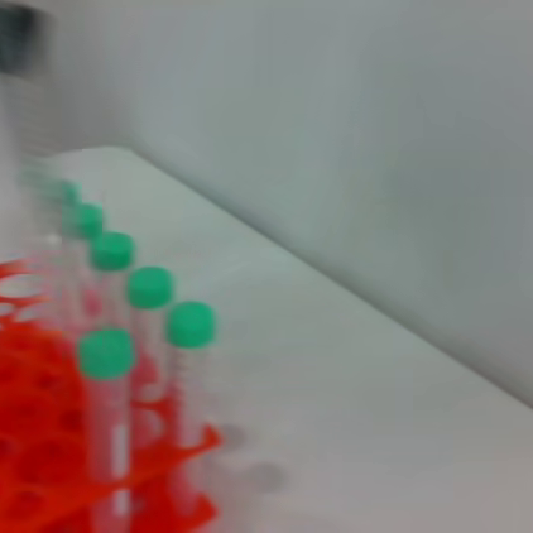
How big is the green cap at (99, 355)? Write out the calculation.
Physical size ≈ 2.2 cm
Edge pixels: (78, 361), (133, 347)
Apparent size = √((133 - 78)² + (361 - 347)²) = 57 px
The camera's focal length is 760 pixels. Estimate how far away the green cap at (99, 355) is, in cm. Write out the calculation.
Depth = focal length × physical size / apparent size = 760 × 2.2 / 57 = 29.3 cm
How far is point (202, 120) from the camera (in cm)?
70.3
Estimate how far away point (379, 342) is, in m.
0.543
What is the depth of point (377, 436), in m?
0.458
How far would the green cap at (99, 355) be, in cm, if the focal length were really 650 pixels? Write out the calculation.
Depth = focal length × physical size / apparent size = 650 × 2.2 / 57 = 25.1 cm
